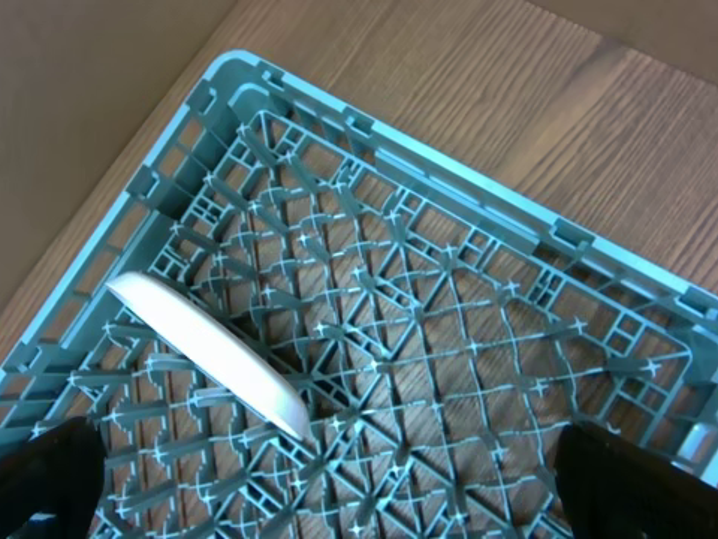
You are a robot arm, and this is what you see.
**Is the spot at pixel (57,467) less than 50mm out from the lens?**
no

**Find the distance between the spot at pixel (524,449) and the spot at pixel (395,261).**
198mm

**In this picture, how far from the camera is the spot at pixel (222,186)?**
482mm

